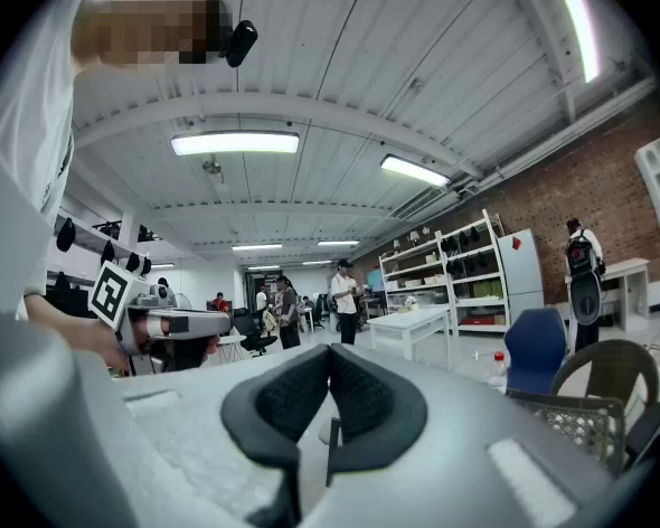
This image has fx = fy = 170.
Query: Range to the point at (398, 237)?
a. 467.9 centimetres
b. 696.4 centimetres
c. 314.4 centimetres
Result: a. 467.9 centimetres
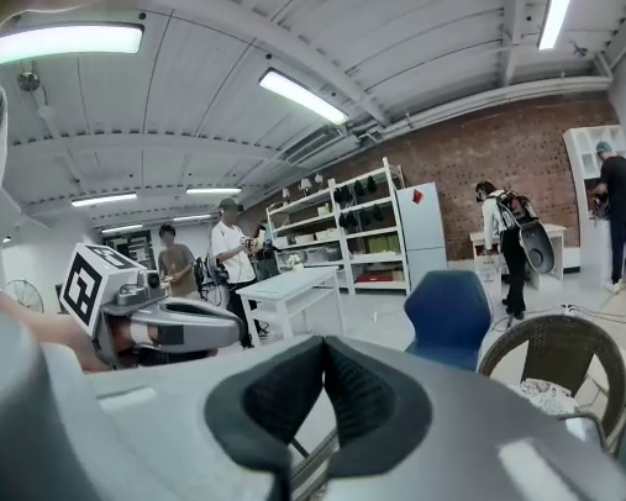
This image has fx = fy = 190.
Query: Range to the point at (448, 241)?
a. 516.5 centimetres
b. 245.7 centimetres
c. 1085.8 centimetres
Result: b. 245.7 centimetres
